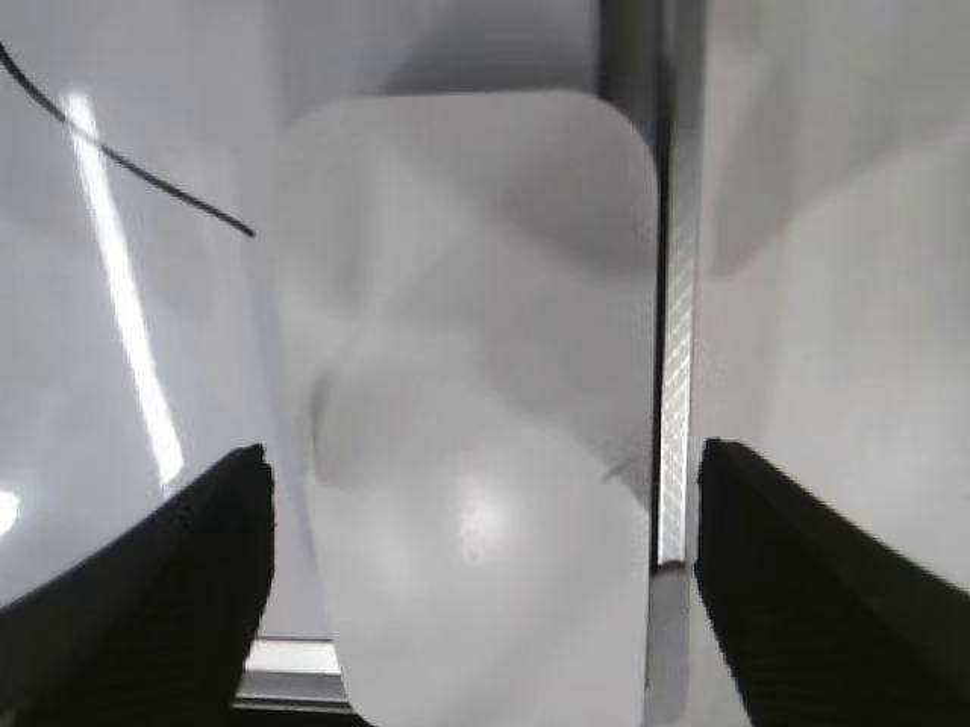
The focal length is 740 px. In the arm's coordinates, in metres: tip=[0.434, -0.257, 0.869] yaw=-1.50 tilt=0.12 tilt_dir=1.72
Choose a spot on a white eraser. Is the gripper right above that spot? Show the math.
White eraser: at (469, 332)
Where the gripper would land: (484, 470)
Error right in the image ≈ -0.003 m
Error up in the image ≈ 0.024 m
Image right, in the arm's axes = (cos(yaw), sin(yaw)) = (cos(-1.50), sin(-1.50)) = (0.071, -0.997)
Image up, in the arm's axes = (-sin(yaw), cos(yaw)) = (0.997, 0.071)
Move = error right × image right + error up × image up = -0.003 × (0.071, -0.997) + 0.024 × (0.997, 0.071) = (0.024, 0.005) m
Goal = tip + move = (0.434, -0.257) + (0.024, 0.005) = (0.458, -0.252) m
Length of the move = √(0.024² + 0.005²) = 0.025 m
Lined up (within 0.02 m)? 0.025 ≥ 0.02, so no
